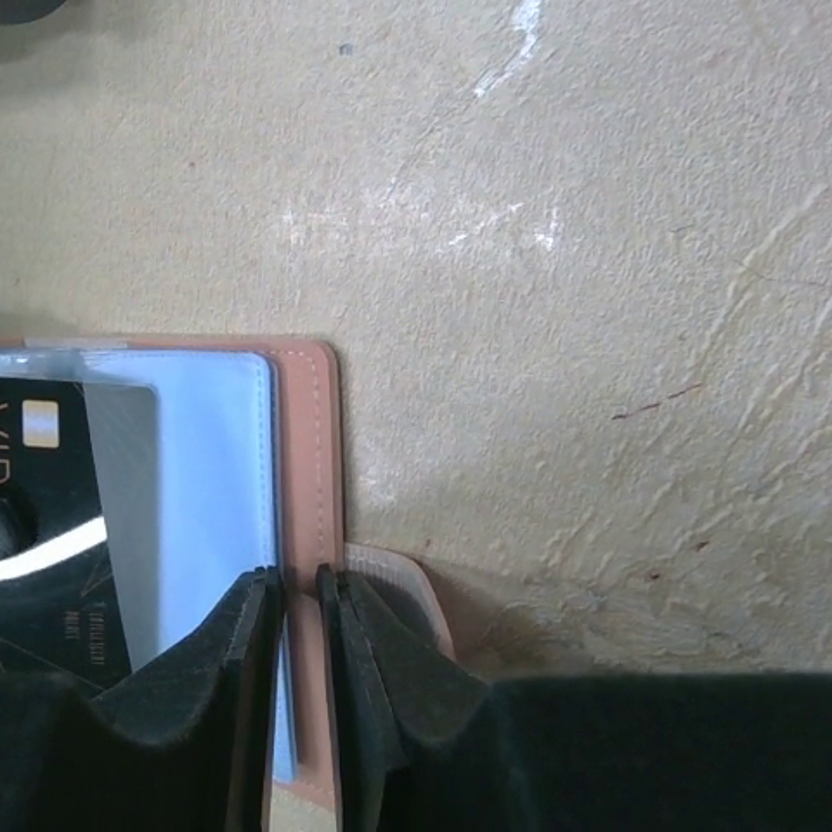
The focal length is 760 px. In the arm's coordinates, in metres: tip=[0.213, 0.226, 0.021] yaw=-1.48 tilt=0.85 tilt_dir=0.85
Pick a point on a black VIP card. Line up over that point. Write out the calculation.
Black VIP card: at (30, 616)
Where the gripper would land: (325, 548)
Offset right in the picture ≈ -0.073 m
Offset up in the picture ≈ -0.029 m
Picture right, in the arm's axes = (cos(yaw), sin(yaw)) = (cos(-1.48), sin(-1.48)) = (0.091, -0.996)
Picture up, in the arm's axes = (-sin(yaw), cos(yaw)) = (0.996, 0.091)
Move = offset right · picture right + offset up · picture up = -0.073 · (0.091, -0.996) + (-0.029) · (0.996, 0.091) = (-0.036, 0.070) m
Target = tip + move = (0.213, 0.226) + (-0.036, 0.070) = (0.177, 0.296) m
Distance to move = √((-0.036)² + 0.070²) = 0.079 m
Already lined up (within 0.02 m)? 0.079 ≥ 0.02, so no
